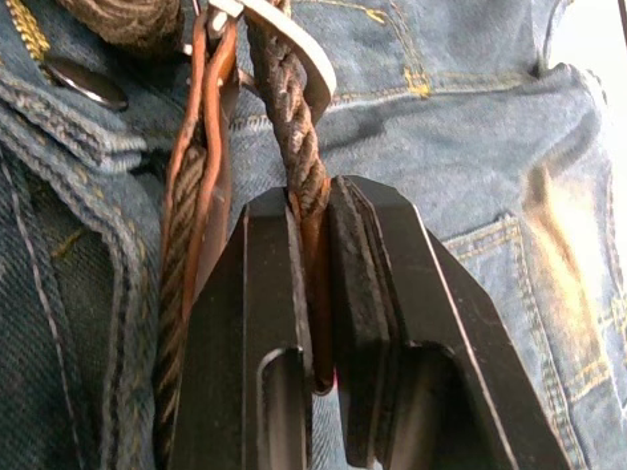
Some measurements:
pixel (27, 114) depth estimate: 86 millimetres.
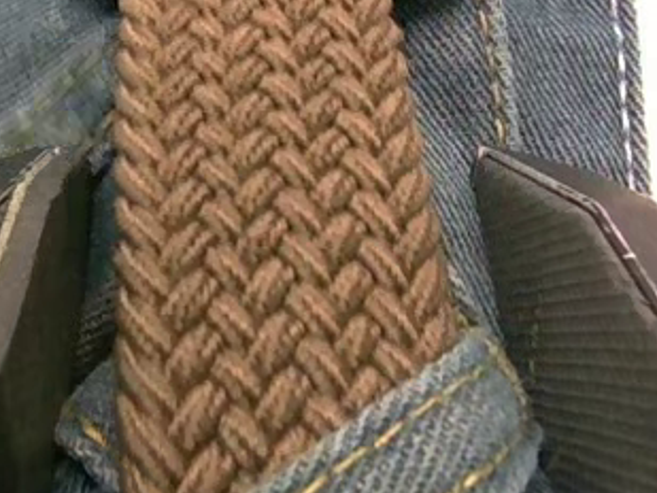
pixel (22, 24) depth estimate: 98 millimetres.
